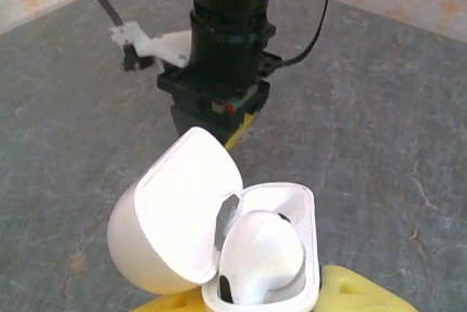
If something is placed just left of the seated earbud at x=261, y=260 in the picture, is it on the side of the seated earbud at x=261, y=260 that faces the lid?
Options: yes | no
yes
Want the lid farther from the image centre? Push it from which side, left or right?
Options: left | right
right
